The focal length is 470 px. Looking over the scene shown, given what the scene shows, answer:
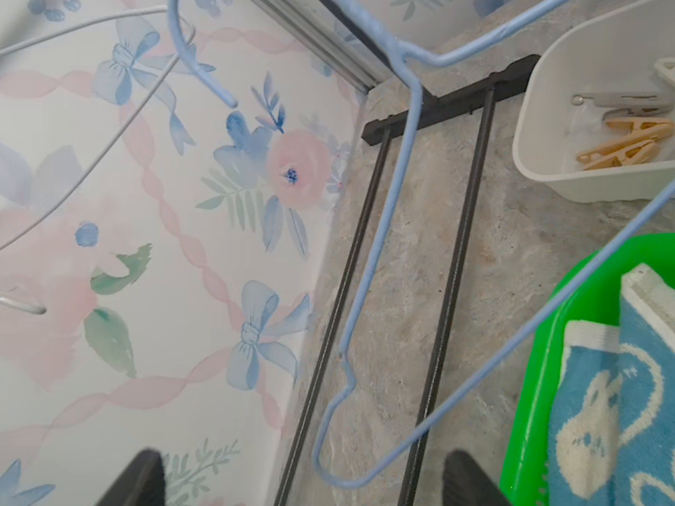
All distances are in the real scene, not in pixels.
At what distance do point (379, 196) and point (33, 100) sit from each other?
0.475m

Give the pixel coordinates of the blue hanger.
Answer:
[367, 22]

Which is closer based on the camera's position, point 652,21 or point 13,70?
point 652,21

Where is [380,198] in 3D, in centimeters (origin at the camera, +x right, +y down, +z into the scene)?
(6.2, -7.9, 70.2)

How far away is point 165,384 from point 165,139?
309mm

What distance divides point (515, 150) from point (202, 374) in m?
0.459

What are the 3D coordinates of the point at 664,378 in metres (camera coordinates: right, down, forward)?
(0.149, 0.052, 0.232)

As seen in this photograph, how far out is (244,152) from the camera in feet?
2.377

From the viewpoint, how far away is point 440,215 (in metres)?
0.594

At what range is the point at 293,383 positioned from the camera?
710 mm

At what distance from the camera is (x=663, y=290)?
0.889 feet

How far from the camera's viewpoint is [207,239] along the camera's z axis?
663mm

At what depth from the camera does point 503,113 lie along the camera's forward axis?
1.893 ft

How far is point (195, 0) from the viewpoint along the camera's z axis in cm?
70.8

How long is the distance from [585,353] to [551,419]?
0.043 meters

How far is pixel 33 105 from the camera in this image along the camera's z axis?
54.5 centimetres

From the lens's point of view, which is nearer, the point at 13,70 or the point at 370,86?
the point at 13,70

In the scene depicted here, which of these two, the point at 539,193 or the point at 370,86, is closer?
the point at 539,193
